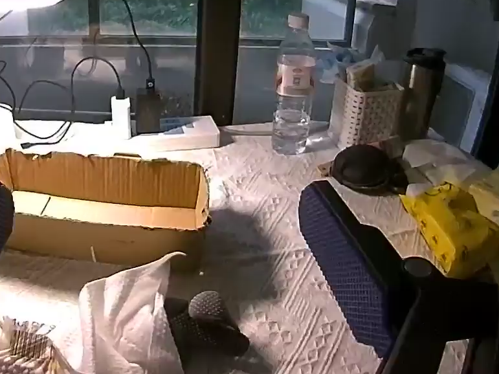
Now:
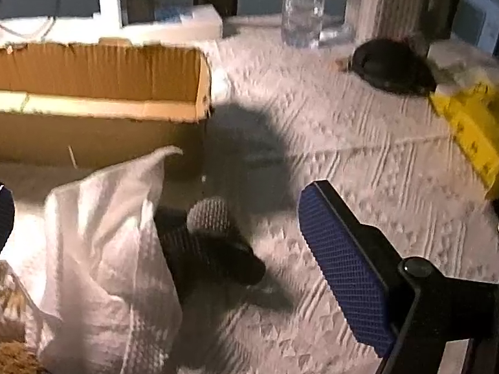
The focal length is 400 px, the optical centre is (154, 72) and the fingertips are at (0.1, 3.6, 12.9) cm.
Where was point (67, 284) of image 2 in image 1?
[99, 354]
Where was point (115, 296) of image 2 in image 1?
[133, 363]
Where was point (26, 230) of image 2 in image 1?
[64, 315]
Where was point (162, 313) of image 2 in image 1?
out of view
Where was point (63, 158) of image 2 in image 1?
[85, 255]
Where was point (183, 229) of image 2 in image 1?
[185, 314]
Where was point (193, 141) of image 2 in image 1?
[194, 245]
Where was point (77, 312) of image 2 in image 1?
out of view
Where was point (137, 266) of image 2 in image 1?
[151, 342]
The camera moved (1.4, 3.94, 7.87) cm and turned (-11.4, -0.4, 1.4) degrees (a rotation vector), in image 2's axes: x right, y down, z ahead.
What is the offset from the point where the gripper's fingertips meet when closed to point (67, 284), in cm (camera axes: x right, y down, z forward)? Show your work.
In image 1: (99, 354)
Lens distortion: large, but it has little effect on this depth
Without the rotation = (99, 354) rotated by (11.4, 0.4, -1.4) degrees = (113, 249)
Shift in x = 113 − 67 = 46 px
Pixels from centre = 113 − 154 = -41 px
Depth = (focal length × move right − pixels from centre × move ahead) / shift = (400 × 1.4 − (-41) × 7.87) / 46 = (560 − (-322.67)) / 46 = 882.67 / 46 = 19.2 cm
Right of the camera ≈ -4.7 cm
Down from the camera ≈ 11.6 cm
Offset = (right, down, depth) − fingertips = (-4.7, 11.6, 19.2) − (0.1, 3.6, 12.9) = (-4.8, 8.0, 6.3) cm
Between the fingers? no
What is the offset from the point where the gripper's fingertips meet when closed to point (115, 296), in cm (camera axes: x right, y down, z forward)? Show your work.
In image 1: (133, 363)
Lens distortion: too large to triangulate
Depth by eye ≈ 21.4 cm
Right of the camera ≈ -2.4 cm
Down from the camera ≈ 13.6 cm
Offset = (right, down, depth) − fingertips = (-2.4, 13.6, 21.4) − (0.1, 3.6, 12.9) = (-2.5, 10.0, 8.5) cm
Between the fingers? no
